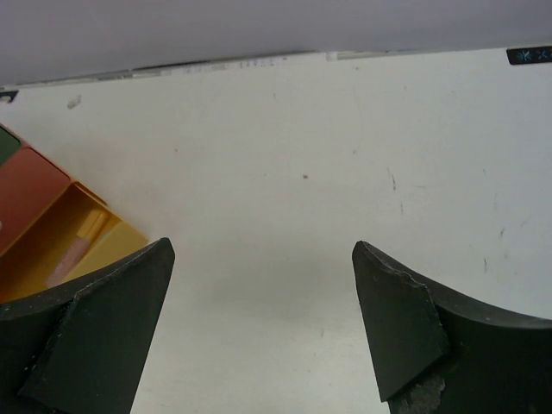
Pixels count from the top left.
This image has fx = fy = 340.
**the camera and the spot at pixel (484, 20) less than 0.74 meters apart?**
Yes

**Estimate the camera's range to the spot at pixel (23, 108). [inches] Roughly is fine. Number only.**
25

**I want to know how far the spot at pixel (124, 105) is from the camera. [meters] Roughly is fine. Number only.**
0.59

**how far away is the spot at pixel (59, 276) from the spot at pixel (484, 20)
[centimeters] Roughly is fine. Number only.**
69

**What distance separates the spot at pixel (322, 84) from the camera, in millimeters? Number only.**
515

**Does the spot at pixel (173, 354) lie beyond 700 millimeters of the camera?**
No

